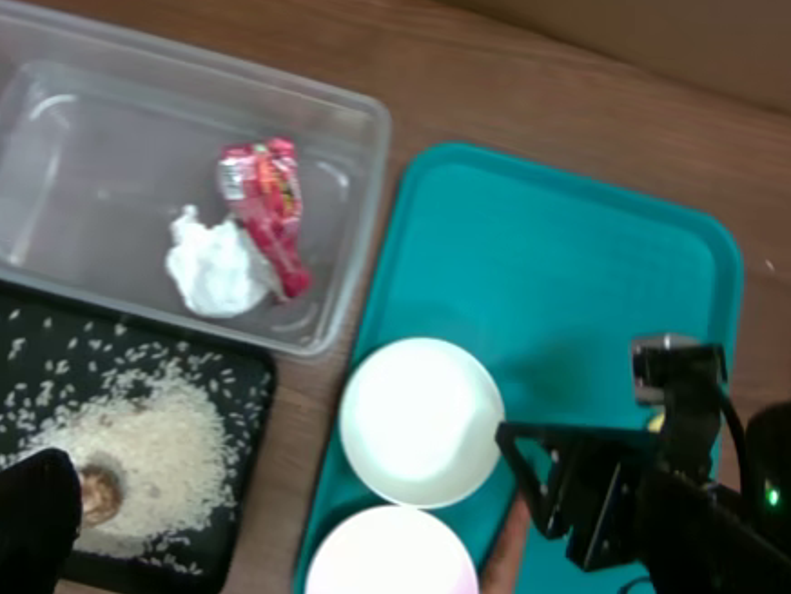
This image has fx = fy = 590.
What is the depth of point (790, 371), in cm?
50.8
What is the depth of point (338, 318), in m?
0.384
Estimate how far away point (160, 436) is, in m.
0.450
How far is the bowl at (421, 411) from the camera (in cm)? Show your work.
Physical span ≈ 12.2 cm
Opposite edges: (421, 338), (421, 507)
Span in pixels = 507 - 338 = 169 px
Depth = focal length * physical span / span in pixels = 590 * 12.2 / 169 = 42.6 cm
